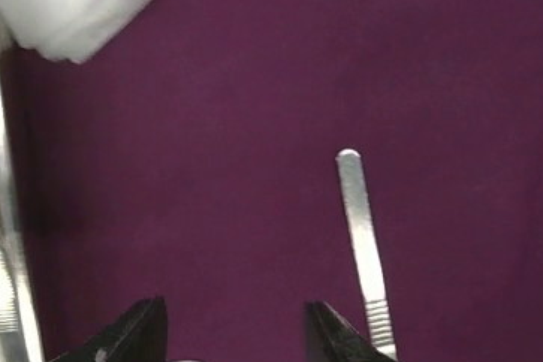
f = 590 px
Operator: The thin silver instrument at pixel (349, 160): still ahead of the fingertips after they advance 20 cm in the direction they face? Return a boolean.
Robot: False
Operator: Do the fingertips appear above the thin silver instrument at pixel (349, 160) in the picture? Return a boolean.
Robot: False
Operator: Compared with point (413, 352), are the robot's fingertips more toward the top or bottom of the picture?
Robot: Top
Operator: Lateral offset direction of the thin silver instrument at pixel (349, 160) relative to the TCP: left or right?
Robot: Right
